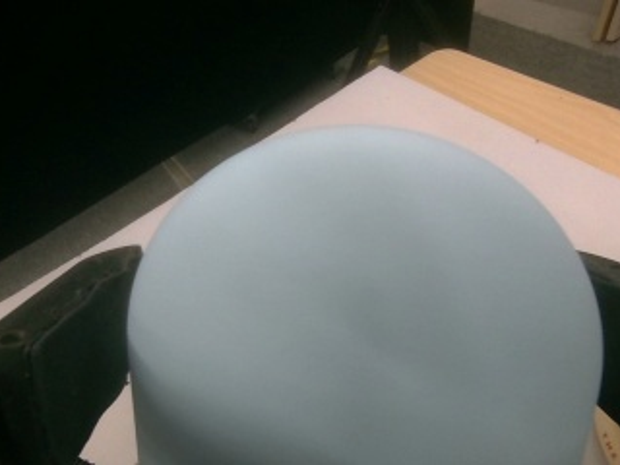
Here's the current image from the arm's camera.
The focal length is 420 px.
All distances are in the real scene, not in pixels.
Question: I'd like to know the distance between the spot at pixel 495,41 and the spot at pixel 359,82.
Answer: 5.0 ft

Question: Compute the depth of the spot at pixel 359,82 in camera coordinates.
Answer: 1.6 ft

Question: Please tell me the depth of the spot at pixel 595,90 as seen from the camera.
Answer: 4.6 ft

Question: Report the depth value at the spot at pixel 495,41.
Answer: 5.5 ft

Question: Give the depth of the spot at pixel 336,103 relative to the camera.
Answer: 1.5 ft

